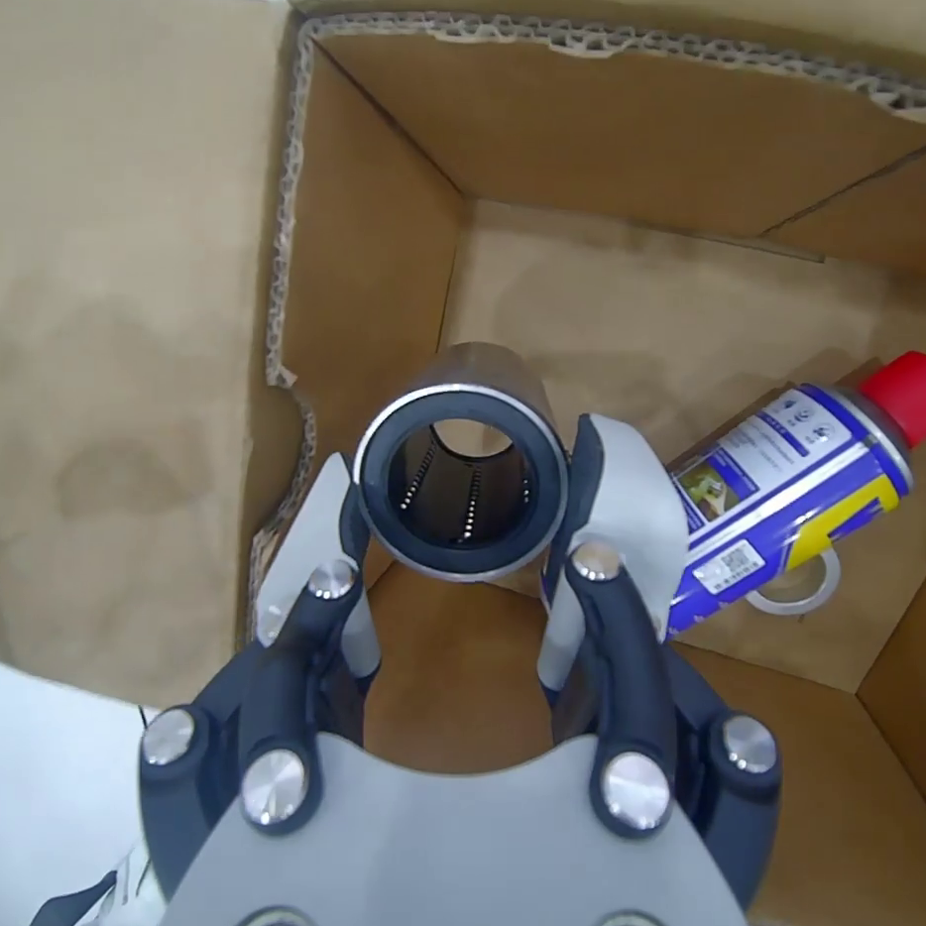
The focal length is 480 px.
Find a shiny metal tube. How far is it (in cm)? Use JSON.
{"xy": [461, 473], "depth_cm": 15.2}
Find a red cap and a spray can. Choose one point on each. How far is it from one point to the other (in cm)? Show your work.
Red cap: at (912, 398), depth ≈ 17.8 cm
Spray can: at (789, 494), depth ≈ 18.4 cm
Difference across the image ≈ 6.3 cm
Depth difference = 18.4 - 17.8 = 0.6 cm
Distance = sqrt(difference across the image^2 + depth difference^2) = sqrt(6.3^2 + 0.6^2) = 6.3 cm
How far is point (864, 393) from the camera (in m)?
0.188
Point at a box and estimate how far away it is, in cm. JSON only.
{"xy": [650, 136], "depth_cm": 12.9}
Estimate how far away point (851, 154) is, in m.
0.111
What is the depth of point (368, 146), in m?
0.145
